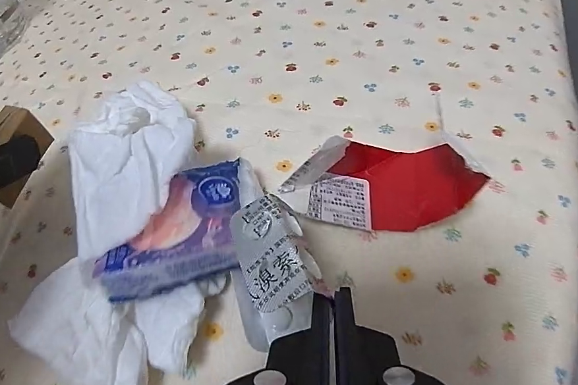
For the torn red carton at pixel (356, 185) to end up at the white tissue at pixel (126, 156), does it shift right or left? Answer: left
Relative to the torn red carton at pixel (356, 185), is the purple tissue packet on the left or the right in the image? Answer: left
Image question: is the white tissue up or down from the purple tissue packet? Answer: up
On screen, must the purple tissue packet move down or up to reach the torn red carton at pixel (356, 185)? Answer: up
